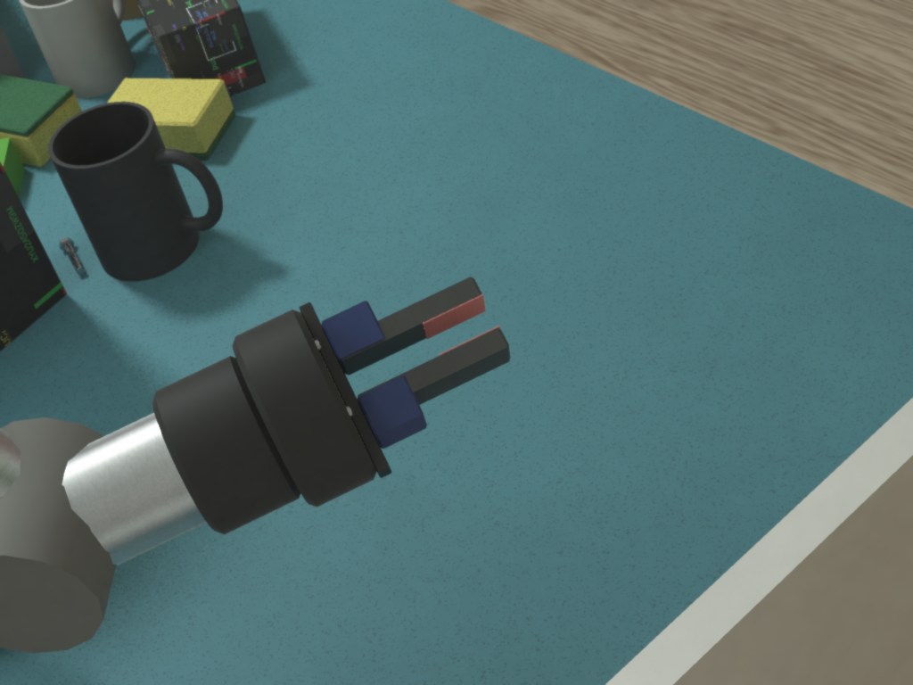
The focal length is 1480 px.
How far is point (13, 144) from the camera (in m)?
1.141
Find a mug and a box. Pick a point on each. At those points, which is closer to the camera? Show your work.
Mug: pixel (131, 190), depth ~ 97.5 cm
Box: pixel (203, 41), depth ~ 113.1 cm
Comparison: 97.5 < 113.1
Closer: mug
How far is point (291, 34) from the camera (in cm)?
121.9
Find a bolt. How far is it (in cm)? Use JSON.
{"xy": [71, 254], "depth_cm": 104.9}
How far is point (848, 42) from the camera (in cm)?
230.2
